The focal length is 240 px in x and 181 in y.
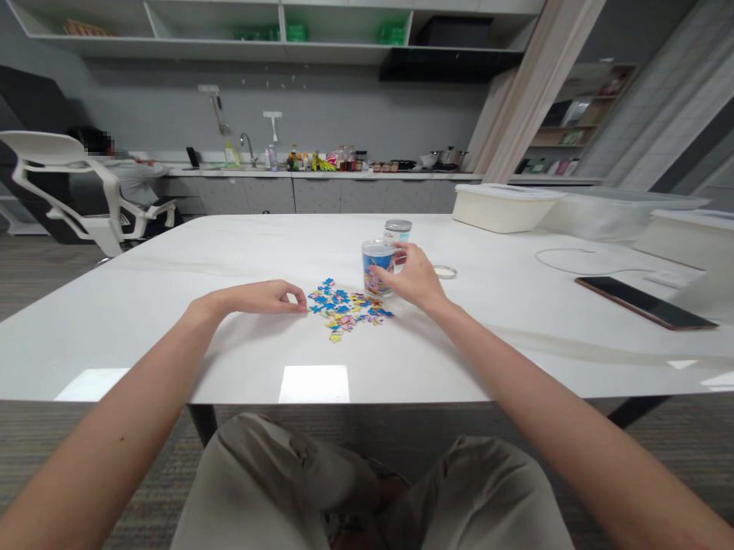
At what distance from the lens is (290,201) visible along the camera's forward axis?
80.43 inches

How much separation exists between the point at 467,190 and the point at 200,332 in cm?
91.4

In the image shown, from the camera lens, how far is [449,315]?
301 mm

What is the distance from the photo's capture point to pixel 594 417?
0.226m

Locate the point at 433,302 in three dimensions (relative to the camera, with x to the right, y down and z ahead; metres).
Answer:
(0.082, 0.046, 0.314)

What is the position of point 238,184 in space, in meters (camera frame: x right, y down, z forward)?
(-1.097, -1.031, 1.899)

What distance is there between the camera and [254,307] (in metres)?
0.286

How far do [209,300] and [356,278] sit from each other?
273 mm

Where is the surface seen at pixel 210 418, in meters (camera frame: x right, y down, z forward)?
(-0.373, 0.456, 0.518)

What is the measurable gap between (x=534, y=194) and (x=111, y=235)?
2.217 m

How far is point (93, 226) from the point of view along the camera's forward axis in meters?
1.281

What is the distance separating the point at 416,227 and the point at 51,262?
8.796ft

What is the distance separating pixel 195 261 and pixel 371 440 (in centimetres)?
88.6

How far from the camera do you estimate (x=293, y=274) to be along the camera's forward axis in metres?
0.455

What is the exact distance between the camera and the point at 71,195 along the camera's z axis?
1.267 metres

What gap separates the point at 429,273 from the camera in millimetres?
343

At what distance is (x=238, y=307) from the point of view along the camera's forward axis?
273 millimetres
